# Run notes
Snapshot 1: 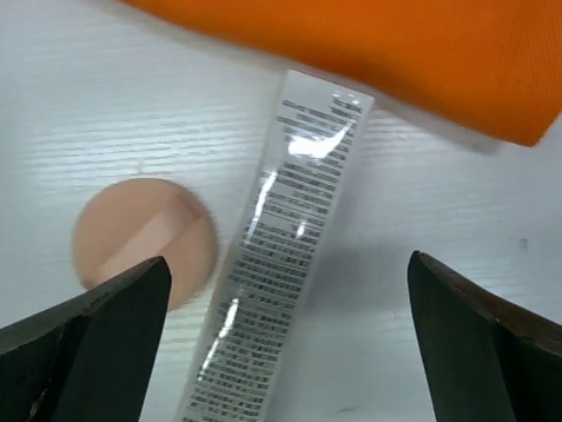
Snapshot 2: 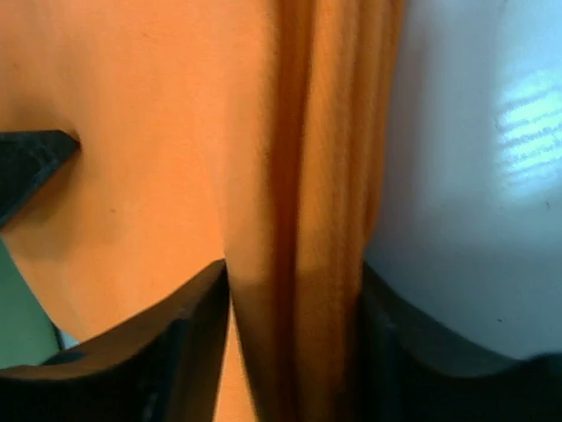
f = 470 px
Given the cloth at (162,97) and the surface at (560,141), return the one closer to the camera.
the surface at (560,141)
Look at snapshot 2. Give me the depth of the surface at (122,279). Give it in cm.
21.7 centimetres
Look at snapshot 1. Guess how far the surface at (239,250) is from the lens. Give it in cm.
18.3 centimetres
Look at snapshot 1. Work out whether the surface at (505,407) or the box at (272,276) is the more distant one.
the box at (272,276)
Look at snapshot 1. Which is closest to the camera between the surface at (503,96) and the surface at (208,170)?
the surface at (503,96)
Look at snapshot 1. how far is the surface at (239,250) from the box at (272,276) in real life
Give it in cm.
1.6 centimetres
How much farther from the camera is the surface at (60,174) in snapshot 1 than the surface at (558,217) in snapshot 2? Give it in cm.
10.4 centimetres
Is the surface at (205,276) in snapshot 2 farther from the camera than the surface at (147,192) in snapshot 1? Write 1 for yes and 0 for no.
0
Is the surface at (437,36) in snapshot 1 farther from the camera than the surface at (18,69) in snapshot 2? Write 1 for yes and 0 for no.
0
